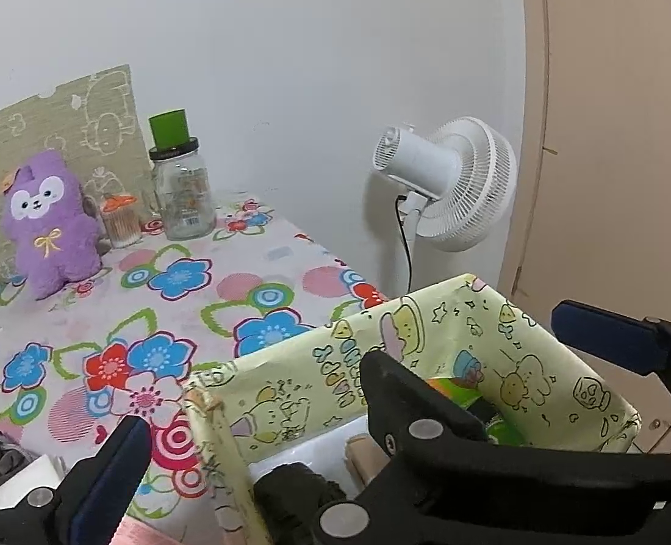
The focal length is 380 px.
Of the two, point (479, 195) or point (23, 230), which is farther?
point (479, 195)

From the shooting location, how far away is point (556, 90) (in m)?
0.858

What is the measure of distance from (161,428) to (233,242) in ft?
0.991

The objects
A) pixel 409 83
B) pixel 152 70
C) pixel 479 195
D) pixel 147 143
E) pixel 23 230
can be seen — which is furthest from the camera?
pixel 409 83

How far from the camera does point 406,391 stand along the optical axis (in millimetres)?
88

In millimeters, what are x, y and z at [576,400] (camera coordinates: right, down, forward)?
(139, 66, 173)

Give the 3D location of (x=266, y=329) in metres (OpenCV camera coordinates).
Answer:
(-0.065, 0.054, 0.352)

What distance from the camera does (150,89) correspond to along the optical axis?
1.694 feet

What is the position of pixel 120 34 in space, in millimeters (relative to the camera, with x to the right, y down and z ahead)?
(-322, -399, 441)

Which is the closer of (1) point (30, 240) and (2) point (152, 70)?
(1) point (30, 240)

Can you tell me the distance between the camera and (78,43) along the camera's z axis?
16.04 inches

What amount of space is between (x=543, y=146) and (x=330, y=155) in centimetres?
69.8

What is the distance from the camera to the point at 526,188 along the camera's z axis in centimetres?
109.8

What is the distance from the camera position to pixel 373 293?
0.399 metres

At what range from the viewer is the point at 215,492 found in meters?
0.121

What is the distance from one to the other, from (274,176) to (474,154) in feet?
1.287

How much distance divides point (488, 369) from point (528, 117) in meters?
1.060

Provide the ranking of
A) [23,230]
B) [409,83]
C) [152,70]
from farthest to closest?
[409,83]
[152,70]
[23,230]

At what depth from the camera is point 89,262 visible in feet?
1.472

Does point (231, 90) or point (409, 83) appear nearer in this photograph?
point (231, 90)

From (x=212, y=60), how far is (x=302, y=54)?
0.175 metres

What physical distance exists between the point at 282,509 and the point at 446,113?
953 mm

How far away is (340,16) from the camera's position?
63.1cm
